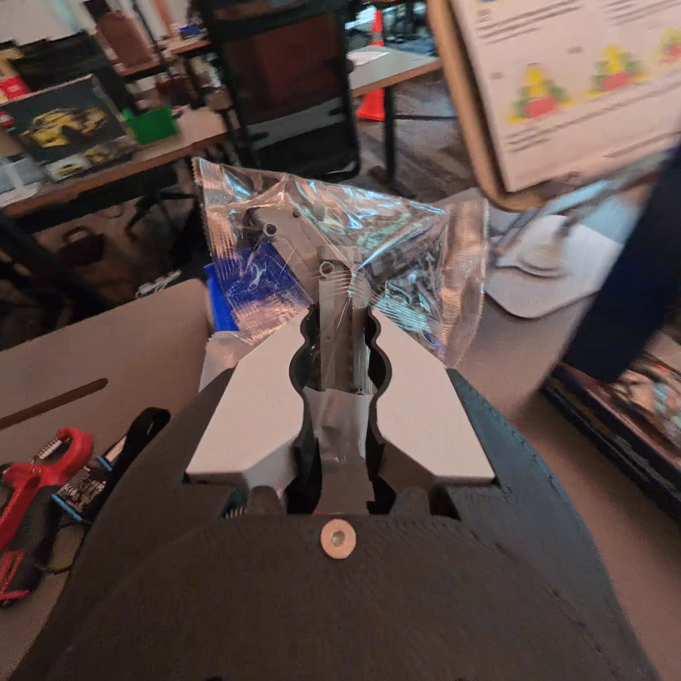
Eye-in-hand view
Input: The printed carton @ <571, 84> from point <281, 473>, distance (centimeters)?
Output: 42.2 centimeters
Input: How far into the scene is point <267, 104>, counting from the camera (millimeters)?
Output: 1069 millimeters
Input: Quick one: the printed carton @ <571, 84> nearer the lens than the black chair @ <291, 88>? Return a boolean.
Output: true
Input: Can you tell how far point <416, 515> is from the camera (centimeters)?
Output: 5.5 centimeters
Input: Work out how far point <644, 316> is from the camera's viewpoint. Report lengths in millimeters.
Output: 204 millimeters
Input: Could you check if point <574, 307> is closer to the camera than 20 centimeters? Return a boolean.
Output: false
